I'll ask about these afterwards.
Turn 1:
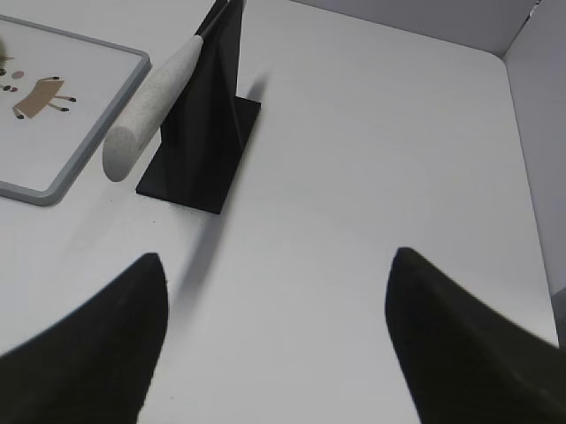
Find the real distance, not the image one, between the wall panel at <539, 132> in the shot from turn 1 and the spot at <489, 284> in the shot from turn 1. 20 centimeters.
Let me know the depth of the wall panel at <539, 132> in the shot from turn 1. 47 centimeters.
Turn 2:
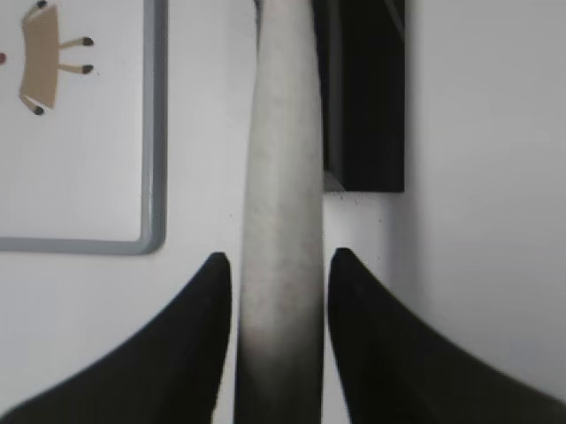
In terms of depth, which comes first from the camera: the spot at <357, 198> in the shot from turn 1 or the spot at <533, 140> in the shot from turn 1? The spot at <357, 198> in the shot from turn 1.
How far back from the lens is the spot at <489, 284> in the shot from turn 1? 38 centimeters.
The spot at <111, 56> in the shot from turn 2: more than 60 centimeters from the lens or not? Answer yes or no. No.
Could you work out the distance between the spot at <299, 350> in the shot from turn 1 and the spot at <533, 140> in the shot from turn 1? 35 centimeters.
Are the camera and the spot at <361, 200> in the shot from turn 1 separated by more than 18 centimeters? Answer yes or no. Yes.
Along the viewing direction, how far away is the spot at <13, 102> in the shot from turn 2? 25 centimeters.
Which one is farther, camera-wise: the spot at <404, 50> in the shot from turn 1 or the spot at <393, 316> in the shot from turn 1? The spot at <404, 50> in the shot from turn 1.
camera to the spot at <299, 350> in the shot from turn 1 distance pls 32 centimeters.
